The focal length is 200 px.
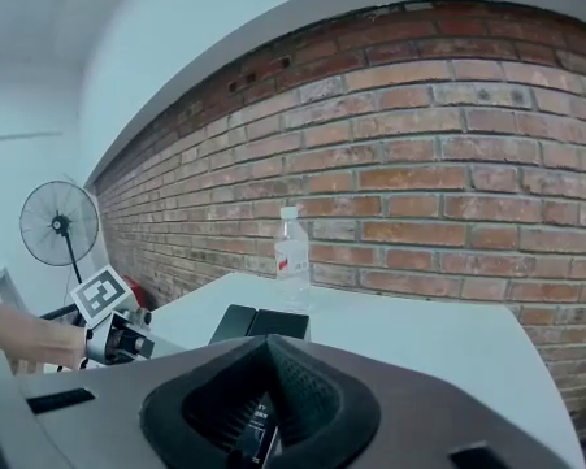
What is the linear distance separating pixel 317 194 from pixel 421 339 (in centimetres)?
38.5

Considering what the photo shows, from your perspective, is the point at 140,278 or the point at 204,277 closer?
the point at 204,277

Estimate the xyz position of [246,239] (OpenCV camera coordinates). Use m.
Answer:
(-0.153, 0.017, 0.632)

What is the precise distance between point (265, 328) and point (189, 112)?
2.726 ft

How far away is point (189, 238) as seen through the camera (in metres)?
0.794

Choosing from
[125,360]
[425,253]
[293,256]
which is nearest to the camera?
[125,360]

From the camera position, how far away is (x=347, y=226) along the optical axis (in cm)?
47.5

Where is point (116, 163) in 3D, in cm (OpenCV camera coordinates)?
(-135.0, -57.7, 112.3)

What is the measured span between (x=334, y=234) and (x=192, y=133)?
2.145 feet

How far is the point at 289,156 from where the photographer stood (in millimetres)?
507

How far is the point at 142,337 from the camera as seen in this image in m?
0.165

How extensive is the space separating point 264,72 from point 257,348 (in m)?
0.667

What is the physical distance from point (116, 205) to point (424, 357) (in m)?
2.021

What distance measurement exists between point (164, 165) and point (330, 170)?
2.599 feet

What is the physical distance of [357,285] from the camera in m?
0.489

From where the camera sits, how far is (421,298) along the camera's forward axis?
0.421 m

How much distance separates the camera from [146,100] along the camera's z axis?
55.2 cm

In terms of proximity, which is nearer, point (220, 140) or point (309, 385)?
point (309, 385)

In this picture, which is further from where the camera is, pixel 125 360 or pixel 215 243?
pixel 215 243

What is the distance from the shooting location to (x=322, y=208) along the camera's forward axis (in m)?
0.495

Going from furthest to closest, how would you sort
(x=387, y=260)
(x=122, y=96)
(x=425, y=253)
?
(x=122, y=96) > (x=387, y=260) > (x=425, y=253)

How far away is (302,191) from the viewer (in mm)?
511

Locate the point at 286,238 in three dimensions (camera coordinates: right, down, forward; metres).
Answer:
(-0.012, 0.007, 0.373)
